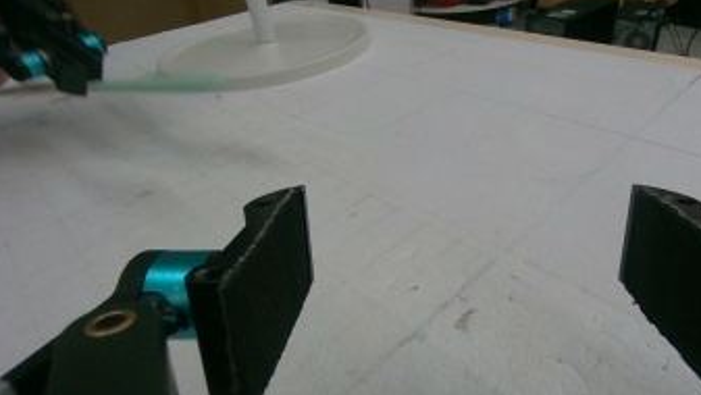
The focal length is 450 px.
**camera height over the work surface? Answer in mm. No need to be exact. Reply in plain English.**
The camera is 129 mm above the work surface.

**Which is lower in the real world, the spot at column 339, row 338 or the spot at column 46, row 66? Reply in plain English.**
The one that's lower is the spot at column 339, row 338.

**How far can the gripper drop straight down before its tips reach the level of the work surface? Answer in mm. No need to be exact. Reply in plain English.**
To bring its tips level with the work surface, the hand must descend 60 mm.

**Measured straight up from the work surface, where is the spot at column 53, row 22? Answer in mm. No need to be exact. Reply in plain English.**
Measured up from the work surface, the spot at column 53, row 22 is at 80 mm.

